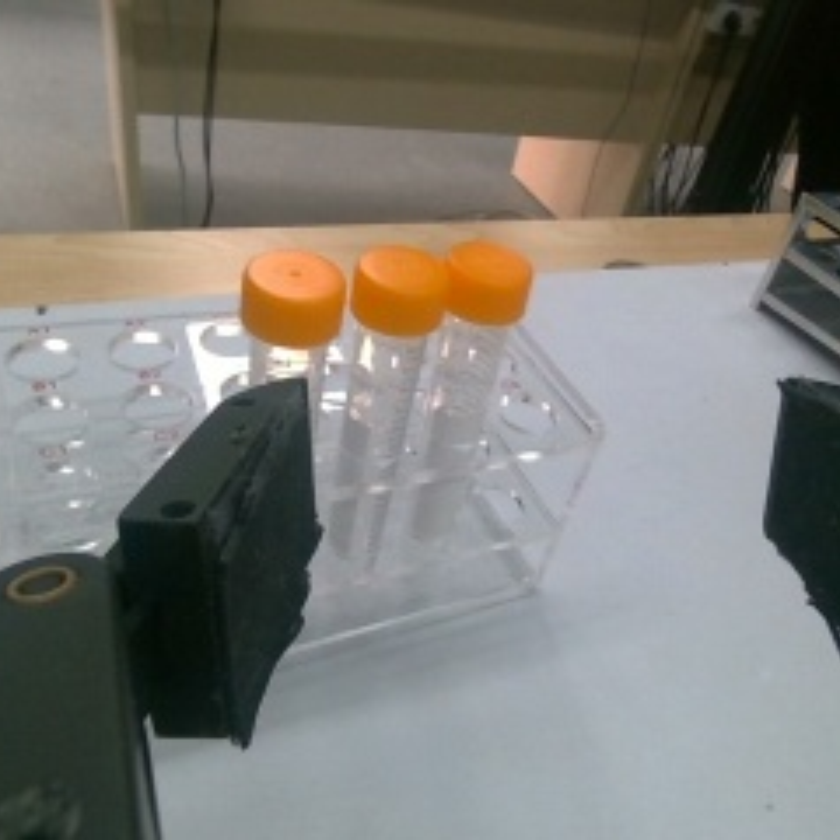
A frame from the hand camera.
Estimate the orange cap located at <292, 292>'s real width, not how big it looks in the image. Report lengths in cm. Format: JSON
Answer:
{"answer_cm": 2}
camera to the orange cap located at <292, 292> distance pls
Report lengths in cm. Format: JSON
Answer:
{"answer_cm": 15}
